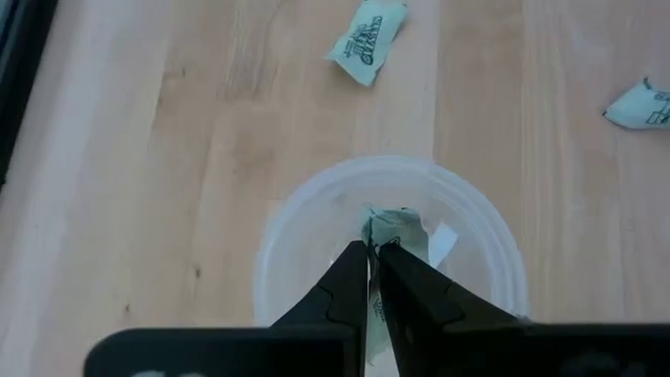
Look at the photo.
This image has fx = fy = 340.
Input: Question for the scene: gripper goes 2.4 inches ahead in its facing direction — is the green-and-white packet @ column 359, row 52 still beyond it? Reply YES or NO.
Output: YES
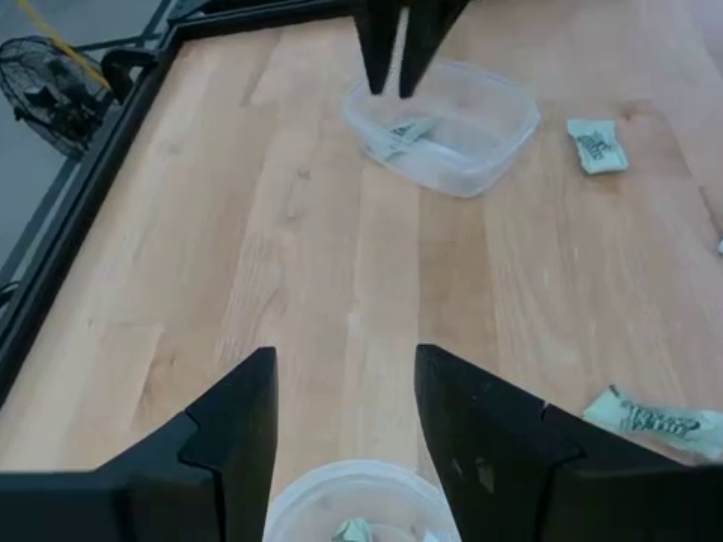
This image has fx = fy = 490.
Input: Question for the scene: gripper goes 6 inches ahead in its facing direction — is the green-and-white packet @ column 693, row 429 still beyond it? Reply YES or NO.
Output: NO
